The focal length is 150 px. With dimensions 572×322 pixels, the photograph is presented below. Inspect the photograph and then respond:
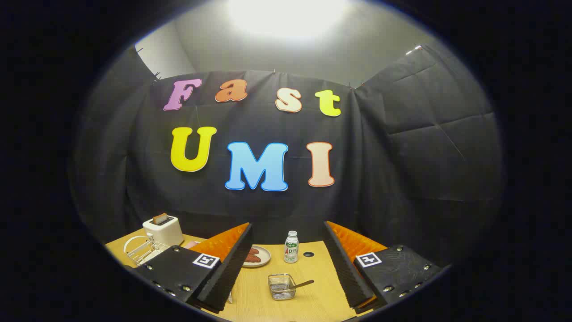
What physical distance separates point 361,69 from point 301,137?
1.021 meters

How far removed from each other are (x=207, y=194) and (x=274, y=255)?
0.482 meters

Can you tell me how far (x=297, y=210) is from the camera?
0.764m

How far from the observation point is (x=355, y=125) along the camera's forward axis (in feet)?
2.744

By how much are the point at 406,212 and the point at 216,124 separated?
109.8 centimetres

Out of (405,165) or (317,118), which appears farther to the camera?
(317,118)

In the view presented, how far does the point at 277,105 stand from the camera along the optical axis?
0.770m

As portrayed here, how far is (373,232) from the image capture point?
644mm

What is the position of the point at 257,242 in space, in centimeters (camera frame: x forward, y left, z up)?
(69.9, 18.8, -48.3)

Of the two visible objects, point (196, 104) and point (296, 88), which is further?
point (296, 88)

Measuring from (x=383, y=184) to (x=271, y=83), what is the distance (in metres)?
0.941

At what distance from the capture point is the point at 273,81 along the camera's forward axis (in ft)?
2.543

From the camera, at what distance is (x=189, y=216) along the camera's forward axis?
2.052 feet

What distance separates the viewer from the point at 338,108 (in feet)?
2.814

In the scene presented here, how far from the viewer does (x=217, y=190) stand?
26.76 inches

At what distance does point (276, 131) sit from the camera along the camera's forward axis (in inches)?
30.01

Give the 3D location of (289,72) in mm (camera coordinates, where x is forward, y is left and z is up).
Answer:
(827, 12, 756)

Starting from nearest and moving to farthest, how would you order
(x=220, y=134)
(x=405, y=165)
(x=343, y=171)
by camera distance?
(x=405, y=165)
(x=220, y=134)
(x=343, y=171)

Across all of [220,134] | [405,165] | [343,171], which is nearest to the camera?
[405,165]

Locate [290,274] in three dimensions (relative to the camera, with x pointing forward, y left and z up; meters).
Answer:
(0.395, 0.003, -0.454)

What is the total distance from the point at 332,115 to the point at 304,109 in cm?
18.5

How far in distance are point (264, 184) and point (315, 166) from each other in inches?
11.58

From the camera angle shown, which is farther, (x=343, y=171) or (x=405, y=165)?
(x=343, y=171)
